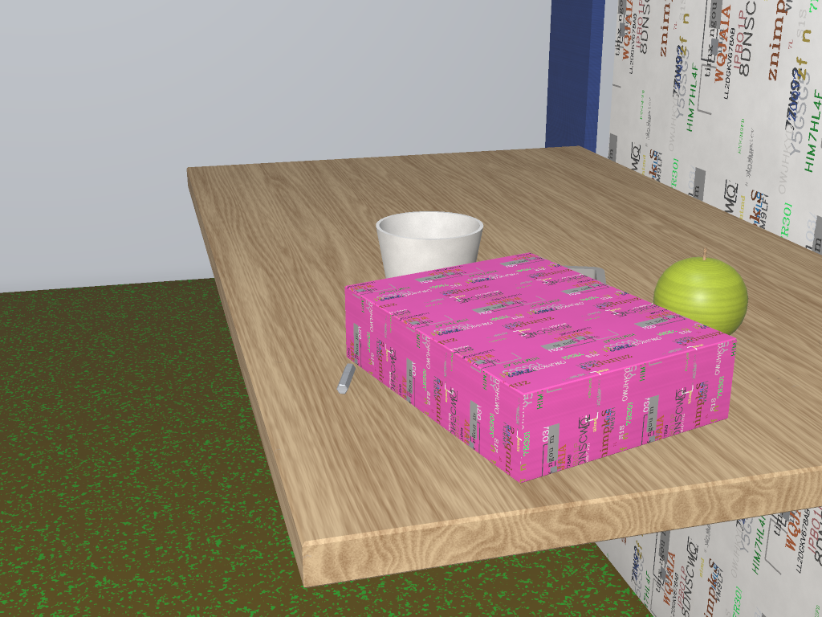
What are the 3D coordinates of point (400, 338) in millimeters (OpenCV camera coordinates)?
(-7, 21, 719)

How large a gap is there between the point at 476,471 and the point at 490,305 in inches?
5.89

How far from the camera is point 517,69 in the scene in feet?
10.718

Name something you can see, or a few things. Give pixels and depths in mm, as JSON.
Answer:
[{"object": "box", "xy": [538, 361], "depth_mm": 645}]

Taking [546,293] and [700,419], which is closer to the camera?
[700,419]

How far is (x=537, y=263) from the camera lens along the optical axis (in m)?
0.838

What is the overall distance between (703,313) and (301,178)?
73.5 centimetres

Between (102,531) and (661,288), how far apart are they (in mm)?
1371

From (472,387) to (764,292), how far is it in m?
0.426

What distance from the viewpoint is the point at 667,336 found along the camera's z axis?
685 millimetres

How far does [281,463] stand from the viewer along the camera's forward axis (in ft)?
2.108

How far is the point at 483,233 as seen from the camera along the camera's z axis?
1142mm

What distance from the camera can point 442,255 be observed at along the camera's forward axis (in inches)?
33.01

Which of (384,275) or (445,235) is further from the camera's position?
(384,275)

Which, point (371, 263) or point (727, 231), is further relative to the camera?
point (727, 231)

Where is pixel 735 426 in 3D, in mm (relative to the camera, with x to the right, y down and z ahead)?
(219, 80, 691)

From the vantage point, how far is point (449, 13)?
315.9cm

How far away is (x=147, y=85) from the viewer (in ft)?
9.938
